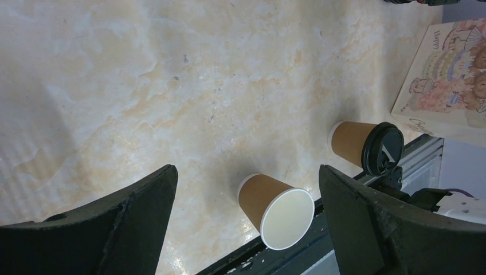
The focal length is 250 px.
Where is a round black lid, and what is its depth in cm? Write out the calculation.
Position in the image: (383, 143)
Edge pixels: (375, 175), (390, 123)
Size in the image = √((390 − 375)² + (175 − 123)²) = 54 px
Physical size ≈ 8.5 cm
Distance = focal length × physical size ÷ size in the image = 250 × 8.5 ÷ 54 = 39.4 cm
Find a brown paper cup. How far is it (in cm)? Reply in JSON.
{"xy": [275, 204], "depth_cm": 30.4}
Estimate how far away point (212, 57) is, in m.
0.313
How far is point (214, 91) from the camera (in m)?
0.326
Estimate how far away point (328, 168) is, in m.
0.133
